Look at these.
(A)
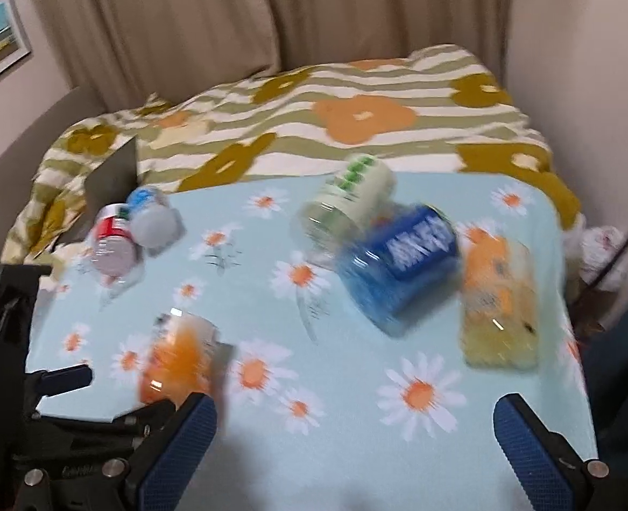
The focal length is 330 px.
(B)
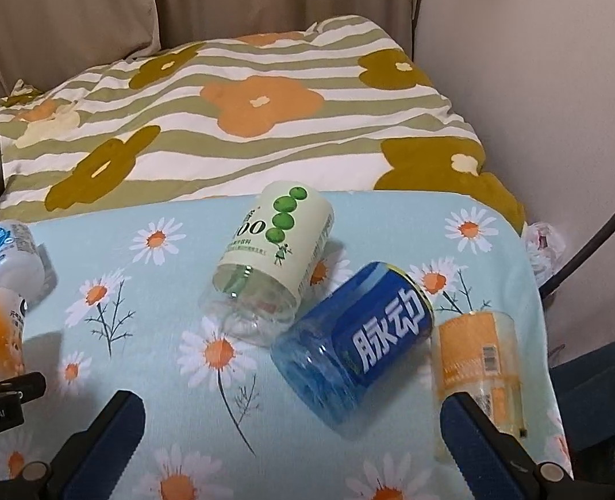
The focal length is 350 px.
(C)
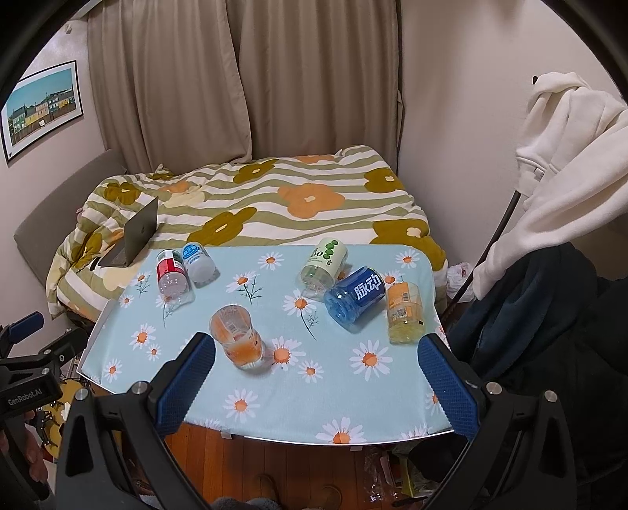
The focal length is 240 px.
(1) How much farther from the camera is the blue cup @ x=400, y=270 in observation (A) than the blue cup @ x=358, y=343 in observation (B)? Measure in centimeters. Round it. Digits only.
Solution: 5
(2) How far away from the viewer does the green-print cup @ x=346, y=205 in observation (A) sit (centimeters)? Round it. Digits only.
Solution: 28
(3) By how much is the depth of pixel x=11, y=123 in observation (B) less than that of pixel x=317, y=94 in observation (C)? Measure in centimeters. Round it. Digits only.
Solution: 41
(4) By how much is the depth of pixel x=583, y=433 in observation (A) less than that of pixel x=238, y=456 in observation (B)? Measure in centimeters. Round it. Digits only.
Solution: 7
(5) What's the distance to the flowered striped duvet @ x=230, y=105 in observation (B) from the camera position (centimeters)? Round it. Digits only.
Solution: 79
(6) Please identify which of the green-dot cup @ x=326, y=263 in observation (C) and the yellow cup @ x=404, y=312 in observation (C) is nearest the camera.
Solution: yellow cup
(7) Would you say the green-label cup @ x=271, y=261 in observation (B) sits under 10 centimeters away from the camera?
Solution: no
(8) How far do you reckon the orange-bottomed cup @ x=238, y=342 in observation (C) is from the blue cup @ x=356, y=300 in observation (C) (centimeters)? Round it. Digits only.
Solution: 18
